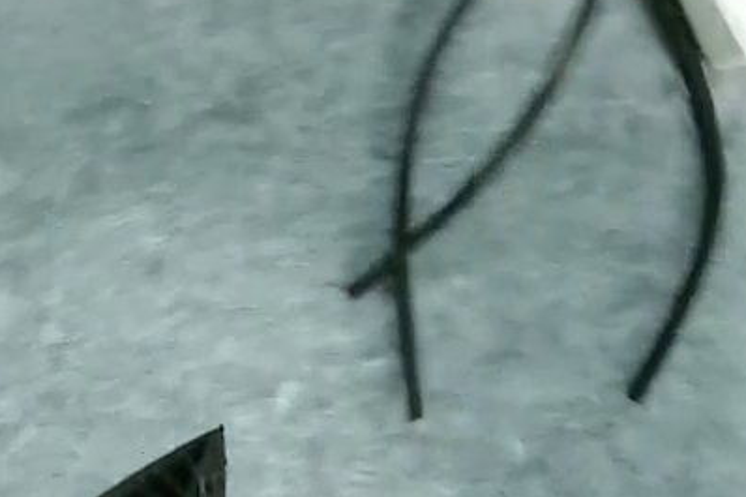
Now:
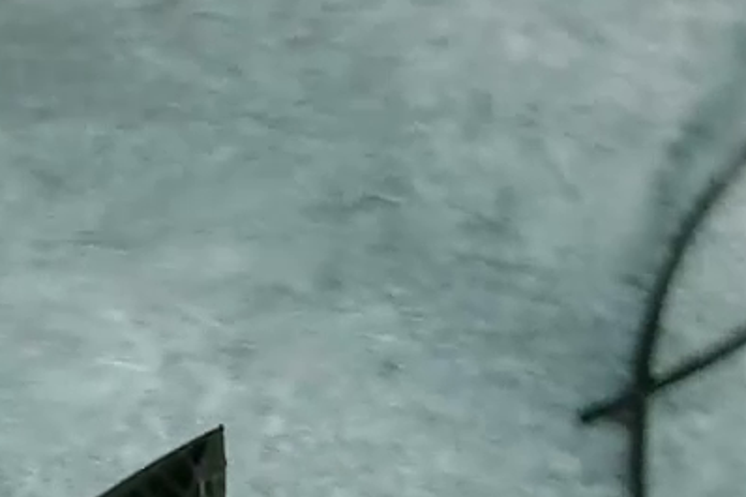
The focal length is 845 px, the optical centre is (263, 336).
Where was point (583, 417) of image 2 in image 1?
[351, 291]
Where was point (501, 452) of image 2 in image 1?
[280, 337]
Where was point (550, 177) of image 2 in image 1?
[281, 59]
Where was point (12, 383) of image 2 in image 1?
out of view
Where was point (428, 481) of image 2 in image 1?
[215, 374]
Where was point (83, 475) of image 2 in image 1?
out of view
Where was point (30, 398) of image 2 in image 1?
out of view
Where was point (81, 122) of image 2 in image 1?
out of view
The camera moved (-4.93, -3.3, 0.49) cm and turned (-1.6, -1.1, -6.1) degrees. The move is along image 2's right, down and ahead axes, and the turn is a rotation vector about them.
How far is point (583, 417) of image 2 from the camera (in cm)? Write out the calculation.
Same point in image 1: (351, 291)
Lens distortion: small
Without the rotation = (351, 291) rotated by (1.6, 1.1, 6.1) degrees = (373, 278)
Parallax in x = 373 − 583 = -210 px
Pixels from centre = 373 − 263 = 110 px
Depth = (focal length × move right − pixels from centre × move ahead) / parallax = (845 × (-4.93) − 110 × 0.49) / (-210) = (-4165.85 − 53.9) / (-210) = -4219.75 / (-210) = 20.1 cm
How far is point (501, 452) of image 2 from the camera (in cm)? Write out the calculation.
Same point in image 1: (280, 337)
Lens distortion: small
Without the rotation = (280, 337) rotated by (1.6, 1.1, 6.1) degrees = (297, 316)
Parallax in x = 297 − 501 = -204 px
Pixels from centre = 297 − 263 = 34 px
Depth = (focal length × move right − pixels from centre × move ahead) / parallax = (845 × (-4.93) − 34 × 0.49) / (-204) = (-4165.85 − 16.66) / (-204) = -4182.51 / (-204) = 20.5 cm
